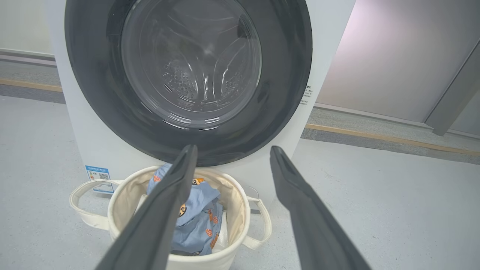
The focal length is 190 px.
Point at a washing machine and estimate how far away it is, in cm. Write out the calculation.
Pixel: (197, 72)
Opposite edges: (66, 102), (314, 102)
Size in the image = 314 - 66 = 248 px
True size ≈ 61.3 cm
Distance from the camera = focal length × true size / size in the image = 190 × 61.3 / 248 = 47.0 cm
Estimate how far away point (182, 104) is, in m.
0.492
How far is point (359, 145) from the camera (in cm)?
133.8
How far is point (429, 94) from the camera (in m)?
1.530
